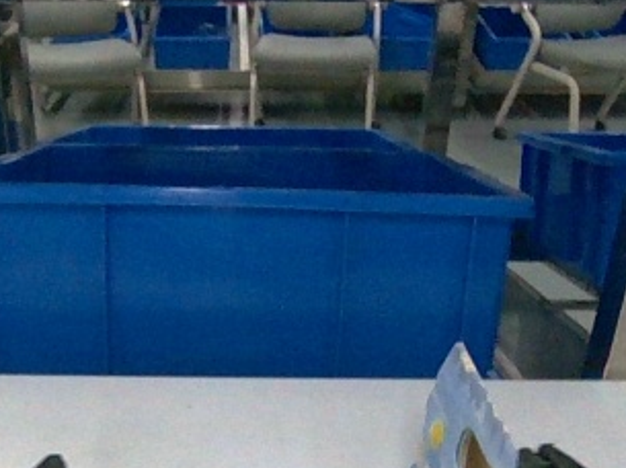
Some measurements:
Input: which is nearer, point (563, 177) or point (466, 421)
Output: Point (466, 421)
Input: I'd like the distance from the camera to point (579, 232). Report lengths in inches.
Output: 45.2 inches
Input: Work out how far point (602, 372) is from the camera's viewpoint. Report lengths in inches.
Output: 25.5 inches
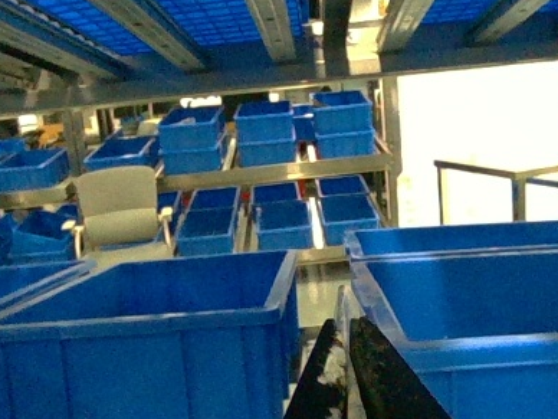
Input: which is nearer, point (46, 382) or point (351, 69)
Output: Point (46, 382)
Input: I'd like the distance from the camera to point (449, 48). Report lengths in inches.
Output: 36.8 inches
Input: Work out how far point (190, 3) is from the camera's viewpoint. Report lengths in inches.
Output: 27.3 inches
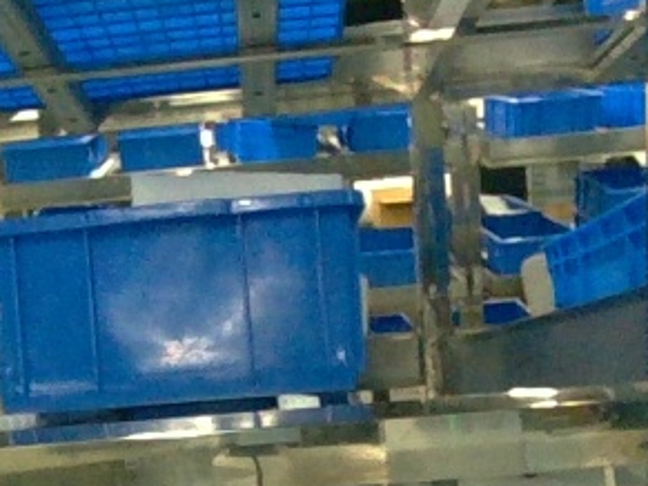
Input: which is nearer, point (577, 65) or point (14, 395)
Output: Point (14, 395)
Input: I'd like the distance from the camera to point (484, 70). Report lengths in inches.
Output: 45.8 inches
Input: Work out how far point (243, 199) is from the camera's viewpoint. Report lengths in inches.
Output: 31.4 inches
